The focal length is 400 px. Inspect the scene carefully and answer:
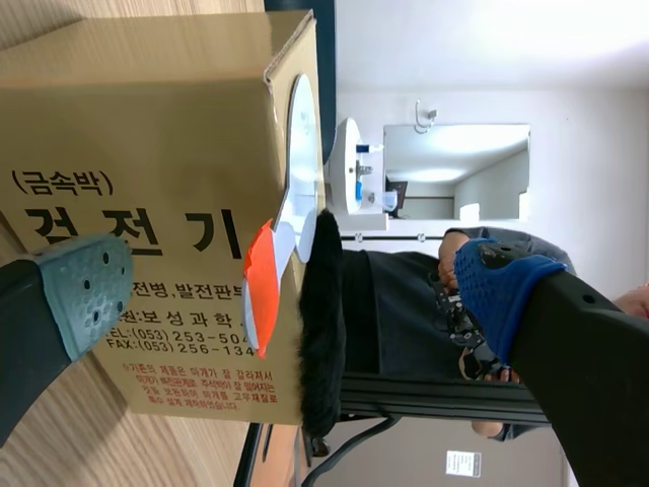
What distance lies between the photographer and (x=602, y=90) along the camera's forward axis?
238.8 cm

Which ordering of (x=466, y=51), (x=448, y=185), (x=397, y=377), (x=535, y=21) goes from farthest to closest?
(x=448, y=185)
(x=466, y=51)
(x=535, y=21)
(x=397, y=377)

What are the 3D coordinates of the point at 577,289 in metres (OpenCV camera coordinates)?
(0.049, 0.010, 0.077)

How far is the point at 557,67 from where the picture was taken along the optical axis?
2.175 meters

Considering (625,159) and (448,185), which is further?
(448,185)

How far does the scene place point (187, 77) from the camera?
0.102 metres

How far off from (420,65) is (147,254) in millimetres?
2394

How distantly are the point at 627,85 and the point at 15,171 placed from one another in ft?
9.982

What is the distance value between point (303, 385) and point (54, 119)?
0.135m

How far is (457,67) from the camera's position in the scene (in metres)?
2.230

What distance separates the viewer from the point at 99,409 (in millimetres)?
194

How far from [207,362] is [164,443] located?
0.122 meters

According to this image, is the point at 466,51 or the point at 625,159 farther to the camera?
the point at 625,159

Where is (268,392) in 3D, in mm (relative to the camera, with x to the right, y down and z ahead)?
(-29, 71, 186)

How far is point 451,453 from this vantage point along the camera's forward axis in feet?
6.911

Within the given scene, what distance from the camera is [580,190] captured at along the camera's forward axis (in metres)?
2.403

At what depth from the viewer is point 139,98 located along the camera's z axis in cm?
10.4

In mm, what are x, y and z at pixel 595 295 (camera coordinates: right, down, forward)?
(51, 10, 76)

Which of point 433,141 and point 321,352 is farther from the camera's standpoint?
point 433,141

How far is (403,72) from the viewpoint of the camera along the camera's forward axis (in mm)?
2326

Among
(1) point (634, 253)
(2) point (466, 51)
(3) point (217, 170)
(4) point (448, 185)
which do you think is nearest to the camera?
(3) point (217, 170)

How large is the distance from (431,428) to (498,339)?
2334 mm

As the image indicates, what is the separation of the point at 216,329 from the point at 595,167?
111.11 inches
